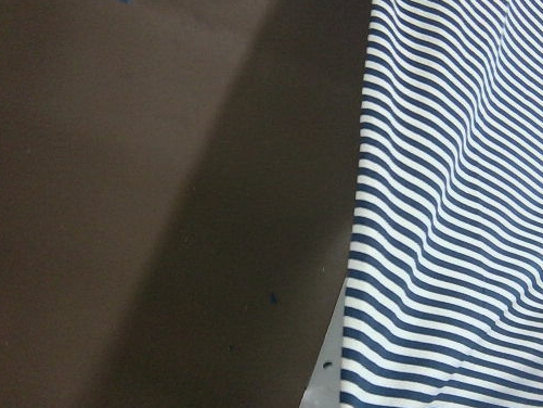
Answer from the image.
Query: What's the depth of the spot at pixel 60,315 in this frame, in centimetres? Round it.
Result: about 28 centimetres
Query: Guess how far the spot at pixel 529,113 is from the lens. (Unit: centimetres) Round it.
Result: about 28 centimetres
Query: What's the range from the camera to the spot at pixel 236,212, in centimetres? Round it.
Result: about 31 centimetres
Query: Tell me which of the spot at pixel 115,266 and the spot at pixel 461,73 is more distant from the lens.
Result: the spot at pixel 115,266
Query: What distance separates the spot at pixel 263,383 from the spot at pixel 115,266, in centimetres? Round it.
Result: about 11 centimetres
